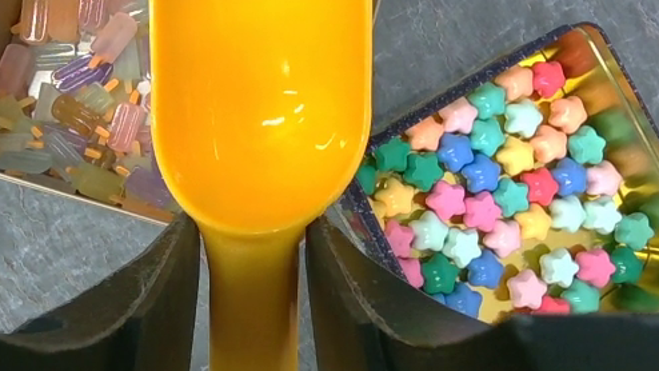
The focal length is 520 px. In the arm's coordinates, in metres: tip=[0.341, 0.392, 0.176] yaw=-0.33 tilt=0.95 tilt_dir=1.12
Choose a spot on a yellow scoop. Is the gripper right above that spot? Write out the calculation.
Yellow scoop: pixel (260, 44)
Spot straight below the gripper: (253, 226)
Gap right in the picture ≈ 0.001 m
Gap up in the picture ≈ 0.051 m
Picture right, in the arm's axes = (cos(yaw), sin(yaw)) = (cos(-0.33), sin(-0.33)) = (0.946, -0.324)
Picture up, in the arm's axes = (-sin(yaw), cos(yaw)) = (0.324, 0.946)
Move = gap right * picture right + gap up * picture up = 0.001 * (0.946, -0.324) + 0.051 * (0.324, 0.946) = (0.017, 0.048) m
New position = tip + move = (0.341, 0.392) + (0.017, 0.048) = (0.358, 0.440) m
Length of the move = sqrt(0.017^2 + 0.048^2) = 0.051 m
Lined up (within 0.02 m)? 0.051 >= 0.02, so no
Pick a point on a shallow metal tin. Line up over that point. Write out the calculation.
Shallow metal tin: pixel (655, 191)
Spot straight below the gripper: (253, 226)
Gap right in the picture ≈ 0.268 m
Gap up in the picture ≈ 0.007 m
Picture right, in the arm's axes = (cos(yaw), sin(yaw)) = (cos(-0.33), sin(-0.33)) = (0.946, -0.324)
Picture up, in the arm's axes = (-sin(yaw), cos(yaw)) = (0.324, 0.946)
Move = gap right * picture right + gap up * picture up = 0.268 * (0.946, -0.324) + 0.007 * (0.324, 0.946) = (0.256, -0.080) m
New position = tip + move = (0.341, 0.392) + (0.256, -0.080) = (0.597, 0.312) m
Length of the move = sqrt(0.256^2 + (-0.080)^2) = 0.268 m
Lined up already (within 0.02 m)? 0.268 >= 0.02, so no
